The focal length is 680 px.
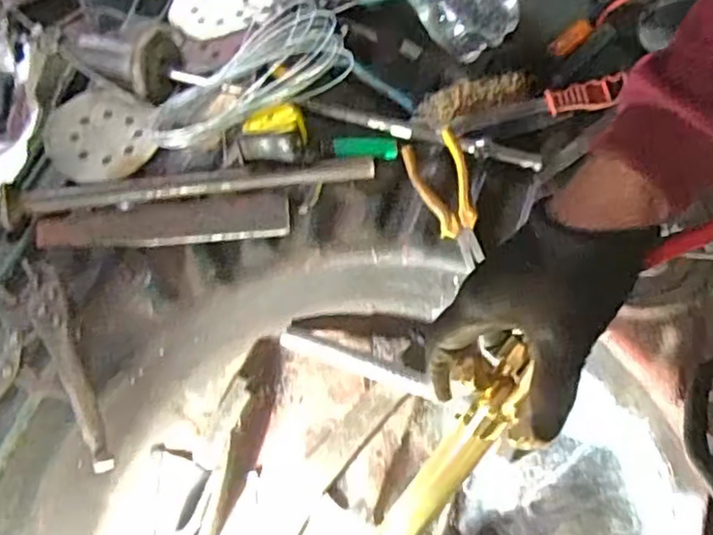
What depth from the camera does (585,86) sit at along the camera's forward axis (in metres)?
0.718

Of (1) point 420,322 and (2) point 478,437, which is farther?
(1) point 420,322

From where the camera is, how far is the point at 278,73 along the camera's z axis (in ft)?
2.392

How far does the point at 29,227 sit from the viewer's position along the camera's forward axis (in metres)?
0.716

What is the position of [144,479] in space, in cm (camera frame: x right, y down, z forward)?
(-22.4, 22.5, 73.7)

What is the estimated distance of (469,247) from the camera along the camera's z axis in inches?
27.13

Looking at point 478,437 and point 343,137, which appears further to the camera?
point 343,137

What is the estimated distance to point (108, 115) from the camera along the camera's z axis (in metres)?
0.763

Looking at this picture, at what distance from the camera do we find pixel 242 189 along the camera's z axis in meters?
0.714

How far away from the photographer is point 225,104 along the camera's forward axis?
2.450 ft

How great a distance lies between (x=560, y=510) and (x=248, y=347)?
1.260 feet

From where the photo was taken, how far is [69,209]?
0.716m

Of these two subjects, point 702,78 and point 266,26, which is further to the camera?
point 266,26

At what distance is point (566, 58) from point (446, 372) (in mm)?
503

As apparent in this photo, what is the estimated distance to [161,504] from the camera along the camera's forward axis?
0.738 metres

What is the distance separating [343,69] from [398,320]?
0.291 meters

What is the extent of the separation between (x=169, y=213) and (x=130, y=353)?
0.481ft

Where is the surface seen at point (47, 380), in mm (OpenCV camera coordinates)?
(-289, 106, 656)

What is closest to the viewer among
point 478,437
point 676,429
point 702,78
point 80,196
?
point 702,78

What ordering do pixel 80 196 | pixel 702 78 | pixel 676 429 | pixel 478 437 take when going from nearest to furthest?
pixel 702 78, pixel 478 437, pixel 676 429, pixel 80 196

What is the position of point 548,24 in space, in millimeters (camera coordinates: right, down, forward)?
(238, -300, 820)

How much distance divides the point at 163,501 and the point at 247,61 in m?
0.479

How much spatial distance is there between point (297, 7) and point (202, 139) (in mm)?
179
